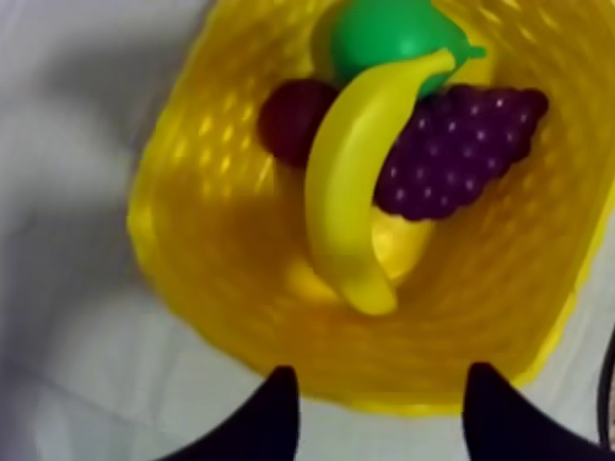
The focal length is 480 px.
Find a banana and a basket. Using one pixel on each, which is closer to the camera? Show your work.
Banana: at (370, 113), depth ~ 21.1 cm
Basket: at (487, 269), depth ~ 24.5 cm
Compare the depths: 21.1 < 24.5
Closer to the camera: banana
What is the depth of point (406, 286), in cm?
27.5
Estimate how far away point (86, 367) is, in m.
0.283
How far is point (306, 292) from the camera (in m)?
0.255
